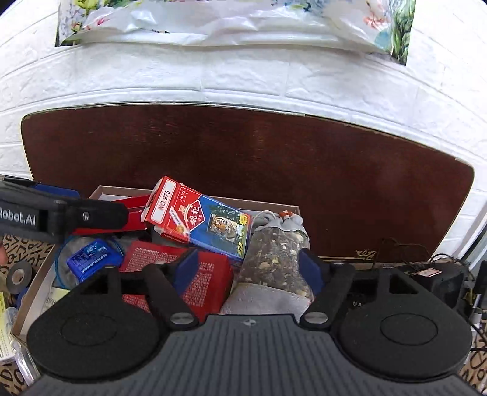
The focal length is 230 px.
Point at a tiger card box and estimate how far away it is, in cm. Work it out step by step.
Position in the image: (183, 215)
Edge pixels: (149, 198), (247, 244)
Size in pixels = √((247 − 149)² + (244 − 198)²) = 108 px
Physical size ≈ 11.0 cm
Depth = focal length × physical size / size in pixels = 230 × 11.0 / 108 = 23.4 cm
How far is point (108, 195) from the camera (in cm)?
30.3
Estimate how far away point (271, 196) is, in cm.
31.2
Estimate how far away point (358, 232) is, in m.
0.343
